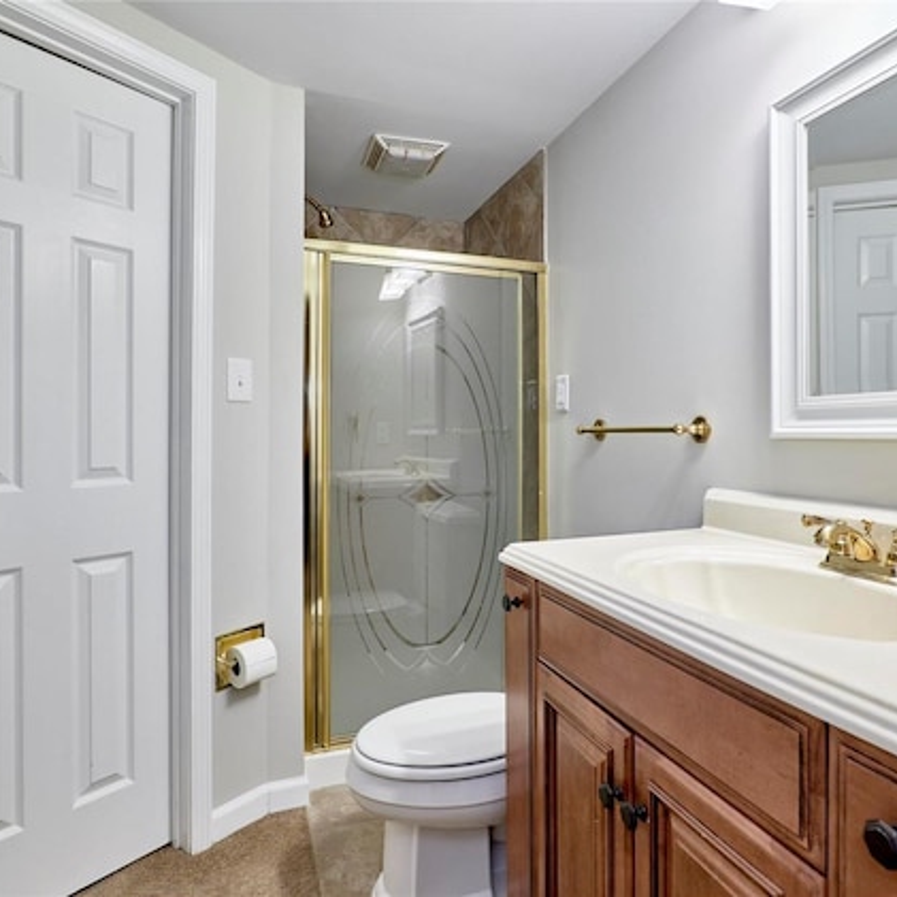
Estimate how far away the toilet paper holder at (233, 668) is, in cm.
166.3
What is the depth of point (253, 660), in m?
1.657
